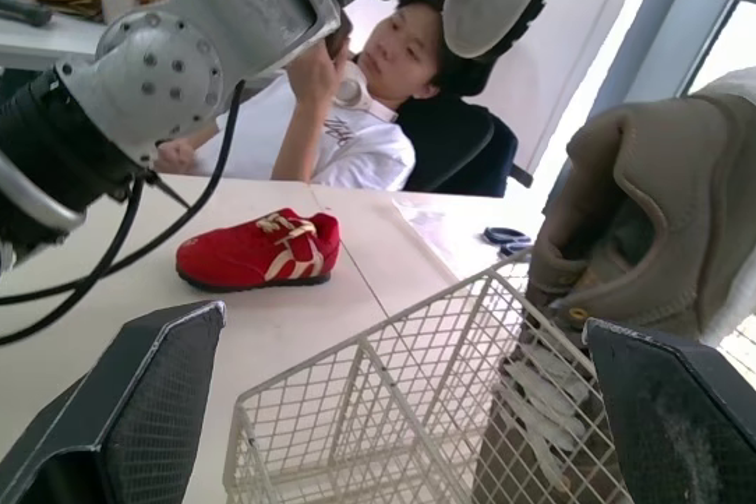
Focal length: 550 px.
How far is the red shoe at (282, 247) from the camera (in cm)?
54.7
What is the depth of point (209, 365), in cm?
9.7
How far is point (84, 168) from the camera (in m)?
0.238
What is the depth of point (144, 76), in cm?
22.3
